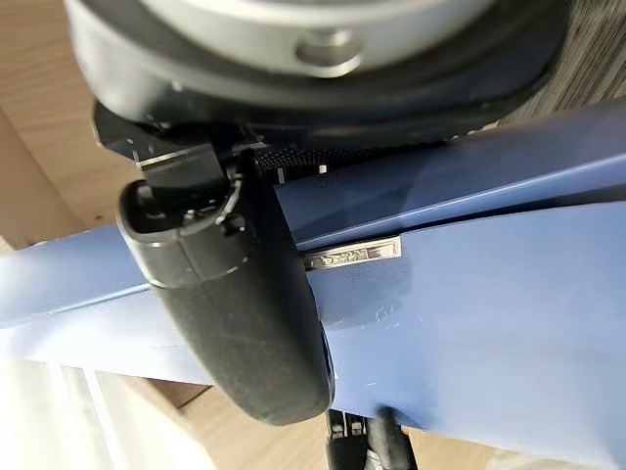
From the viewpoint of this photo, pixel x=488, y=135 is 8.6cm away.
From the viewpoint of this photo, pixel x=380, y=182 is 8.8cm away.
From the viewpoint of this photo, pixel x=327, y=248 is 8.8cm away.
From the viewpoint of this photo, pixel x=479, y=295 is 10.6cm away.
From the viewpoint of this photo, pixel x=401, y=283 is 10.7cm away.
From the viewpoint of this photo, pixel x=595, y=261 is 8.9cm away.
